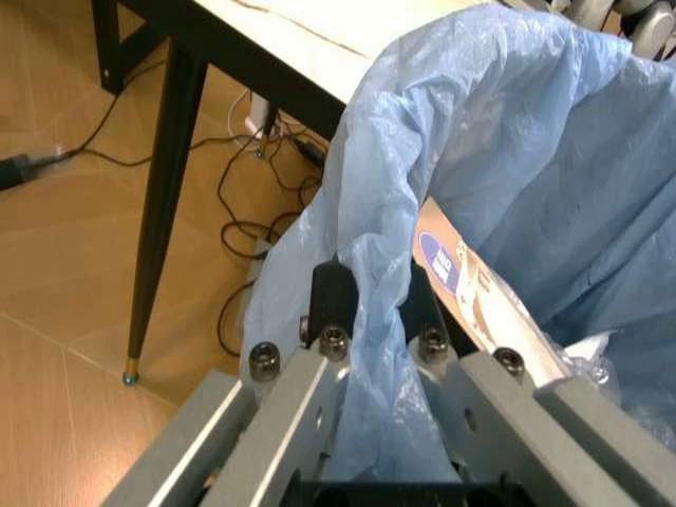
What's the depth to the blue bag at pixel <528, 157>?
Depth: 167 millimetres.
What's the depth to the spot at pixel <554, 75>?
Depth: 148 millimetres.
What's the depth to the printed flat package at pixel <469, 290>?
Depth: 162 millimetres.
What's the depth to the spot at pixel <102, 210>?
Depth: 1000 millimetres.
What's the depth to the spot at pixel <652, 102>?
Depth: 157 millimetres.
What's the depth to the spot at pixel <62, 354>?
Depth: 803 millimetres.
